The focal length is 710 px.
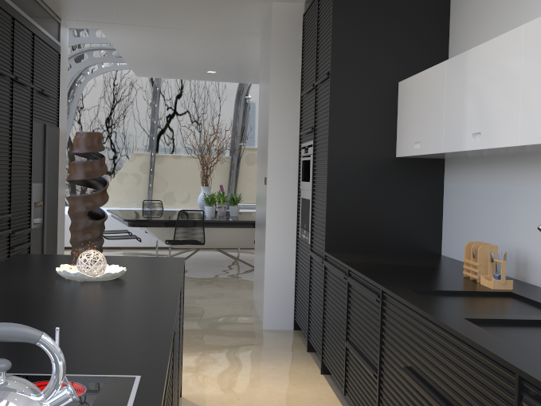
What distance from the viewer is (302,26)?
20.6 feet

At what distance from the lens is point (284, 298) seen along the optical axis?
634 centimetres

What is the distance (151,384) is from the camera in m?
1.67

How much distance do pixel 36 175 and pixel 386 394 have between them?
4057mm

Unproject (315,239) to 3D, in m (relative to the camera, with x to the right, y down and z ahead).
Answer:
(0.34, 0.28, 5.40)

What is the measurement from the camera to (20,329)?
123 cm

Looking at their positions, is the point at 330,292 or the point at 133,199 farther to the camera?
the point at 133,199

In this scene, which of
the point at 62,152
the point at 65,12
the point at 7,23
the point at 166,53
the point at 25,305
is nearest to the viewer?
the point at 25,305

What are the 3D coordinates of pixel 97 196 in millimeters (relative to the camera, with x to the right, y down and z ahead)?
(-1973, -72, 7954)

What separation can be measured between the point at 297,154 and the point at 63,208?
273 cm

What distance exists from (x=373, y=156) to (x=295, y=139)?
1477 mm

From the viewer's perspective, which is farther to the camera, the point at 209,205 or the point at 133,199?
the point at 133,199

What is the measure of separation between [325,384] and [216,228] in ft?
17.4

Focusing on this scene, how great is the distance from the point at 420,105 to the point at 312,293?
1732mm

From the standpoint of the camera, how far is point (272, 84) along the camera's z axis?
246 inches

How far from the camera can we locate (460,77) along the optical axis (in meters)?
3.78

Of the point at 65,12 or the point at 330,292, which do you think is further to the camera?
the point at 65,12

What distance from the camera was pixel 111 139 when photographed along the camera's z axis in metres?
12.5

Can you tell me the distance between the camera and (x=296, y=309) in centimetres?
625

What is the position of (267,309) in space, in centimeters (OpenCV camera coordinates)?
(-3, 95, 633)

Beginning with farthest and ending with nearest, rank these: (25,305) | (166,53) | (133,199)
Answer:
(133,199)
(166,53)
(25,305)

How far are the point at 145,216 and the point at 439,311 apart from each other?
24.5ft

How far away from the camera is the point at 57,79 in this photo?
698 cm
